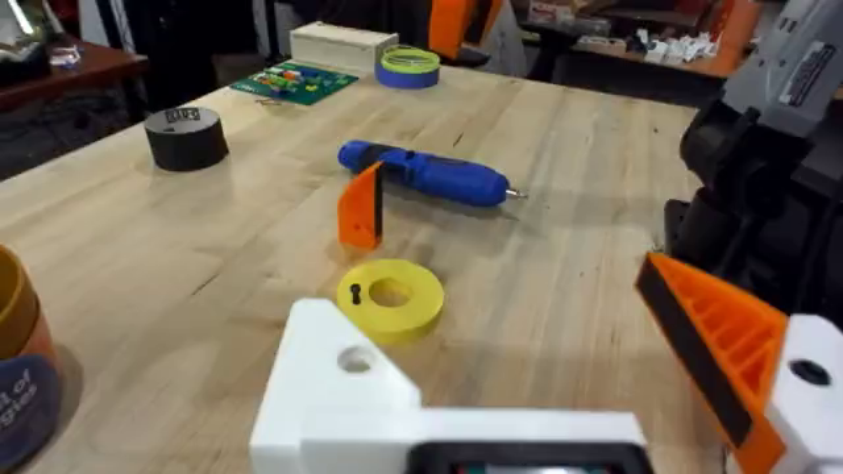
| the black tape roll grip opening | 8.3 centimetres |
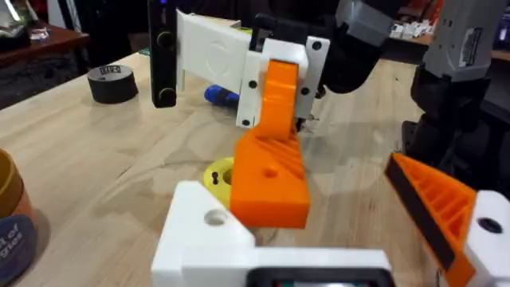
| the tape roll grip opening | 8.3 centimetres |
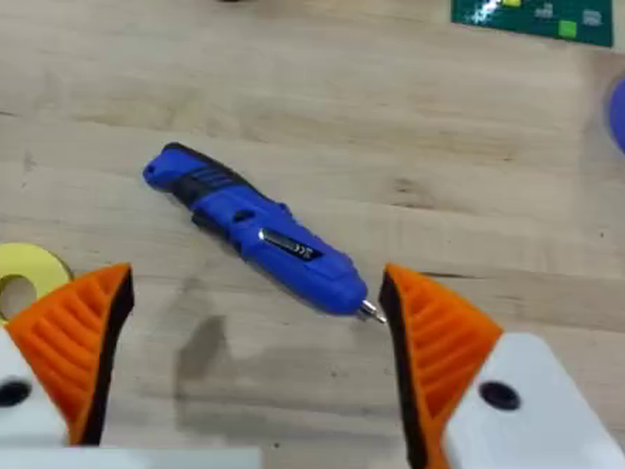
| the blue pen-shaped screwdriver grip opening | 5.4 centimetres |
